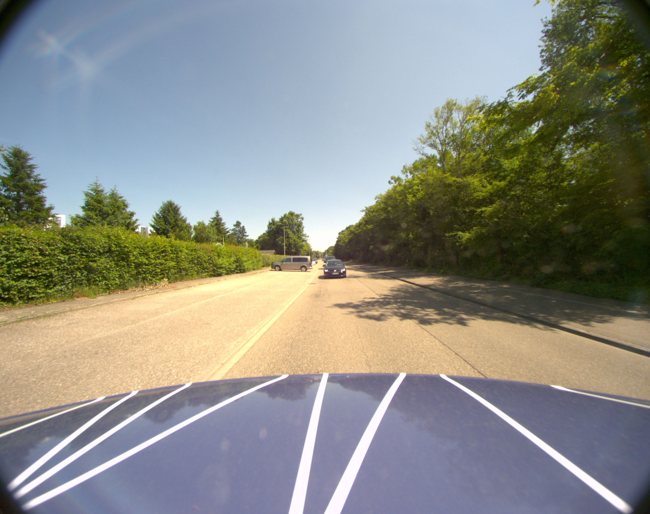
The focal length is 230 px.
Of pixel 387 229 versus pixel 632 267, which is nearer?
pixel 632 267

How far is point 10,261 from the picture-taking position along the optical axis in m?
6.07

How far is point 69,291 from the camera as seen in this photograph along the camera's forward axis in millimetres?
7500

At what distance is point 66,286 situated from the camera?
24.2ft

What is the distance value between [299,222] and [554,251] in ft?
197

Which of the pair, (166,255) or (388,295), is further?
(166,255)

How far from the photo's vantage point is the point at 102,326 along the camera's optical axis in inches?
216

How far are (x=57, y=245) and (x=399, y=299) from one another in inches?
459

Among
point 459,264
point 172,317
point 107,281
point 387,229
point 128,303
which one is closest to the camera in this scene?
point 172,317

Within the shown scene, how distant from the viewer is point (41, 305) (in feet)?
22.3

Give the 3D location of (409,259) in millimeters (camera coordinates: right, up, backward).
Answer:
(11246, -54, -30766)

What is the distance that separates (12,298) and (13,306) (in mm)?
243

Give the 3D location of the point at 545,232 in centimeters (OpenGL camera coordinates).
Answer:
(1171, 142, -1218)

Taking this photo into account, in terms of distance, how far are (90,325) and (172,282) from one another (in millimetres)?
7115

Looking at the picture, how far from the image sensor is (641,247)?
8.43 m

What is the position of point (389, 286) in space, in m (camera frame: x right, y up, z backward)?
(3.62, -1.52, -13.01)

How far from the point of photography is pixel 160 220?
141 ft

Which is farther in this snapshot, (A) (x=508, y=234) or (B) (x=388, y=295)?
(A) (x=508, y=234)

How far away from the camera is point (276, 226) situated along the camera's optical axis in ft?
214

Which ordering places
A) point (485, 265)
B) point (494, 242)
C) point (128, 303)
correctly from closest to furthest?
point (128, 303) < point (494, 242) < point (485, 265)

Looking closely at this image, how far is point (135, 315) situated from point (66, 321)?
1.39 m

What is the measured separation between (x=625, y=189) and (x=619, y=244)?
2.29 metres

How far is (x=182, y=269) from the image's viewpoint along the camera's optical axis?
12.9 meters
